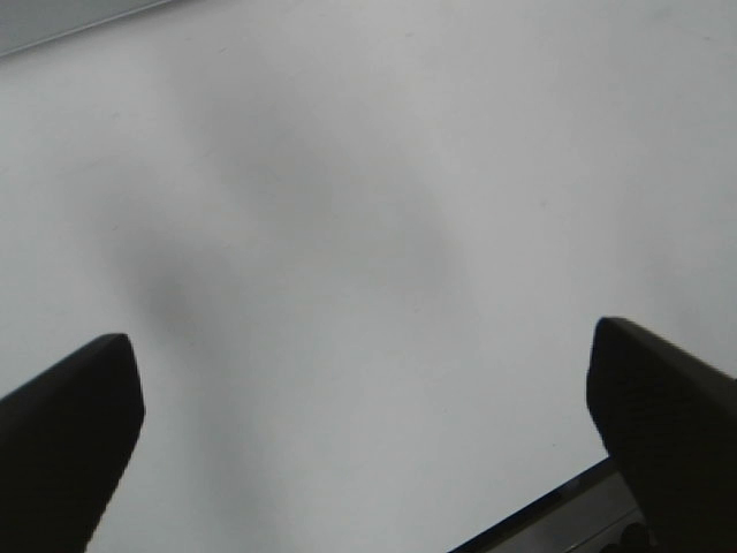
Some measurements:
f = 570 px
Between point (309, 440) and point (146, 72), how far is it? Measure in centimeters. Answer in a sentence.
Measured in 3D, the distance from point (146, 72) to point (309, 440) is 20.0 cm.
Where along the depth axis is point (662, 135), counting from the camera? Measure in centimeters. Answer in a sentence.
The camera sees point (662, 135) at a depth of 34.6 cm.
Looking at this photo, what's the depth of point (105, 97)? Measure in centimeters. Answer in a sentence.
Along the camera's viewing axis, point (105, 97) is 27.2 cm out.
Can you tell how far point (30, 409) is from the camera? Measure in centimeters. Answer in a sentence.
The range from the camera to point (30, 409) is 8.9 cm.
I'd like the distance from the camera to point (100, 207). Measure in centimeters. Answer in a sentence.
Point (100, 207) is at a depth of 27.1 cm.
